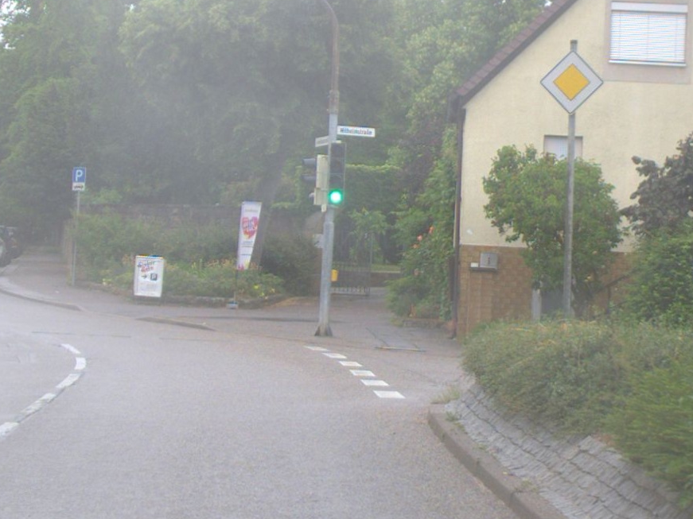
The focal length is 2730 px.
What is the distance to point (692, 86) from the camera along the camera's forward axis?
49.6 m

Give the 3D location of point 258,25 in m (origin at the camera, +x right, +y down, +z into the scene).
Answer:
(-2.06, -5.46, 64.02)

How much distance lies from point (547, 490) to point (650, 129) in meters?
35.2

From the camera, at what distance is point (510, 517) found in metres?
14.5

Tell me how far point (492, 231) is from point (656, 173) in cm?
314

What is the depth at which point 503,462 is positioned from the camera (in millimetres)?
16800

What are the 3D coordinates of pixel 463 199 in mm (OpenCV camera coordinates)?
(2512, -1269, 58790)

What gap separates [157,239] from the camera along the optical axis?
6953cm

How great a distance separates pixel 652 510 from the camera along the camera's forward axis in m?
12.8

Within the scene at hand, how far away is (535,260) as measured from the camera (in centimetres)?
4953

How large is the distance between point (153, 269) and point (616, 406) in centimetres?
4797

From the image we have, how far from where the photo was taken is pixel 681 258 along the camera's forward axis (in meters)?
44.5

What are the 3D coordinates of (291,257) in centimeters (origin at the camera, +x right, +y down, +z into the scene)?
(-140, -5, 6936)

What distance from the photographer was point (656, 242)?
49.5 metres

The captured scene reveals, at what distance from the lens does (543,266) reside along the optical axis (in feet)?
162

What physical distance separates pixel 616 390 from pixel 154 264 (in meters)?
50.6
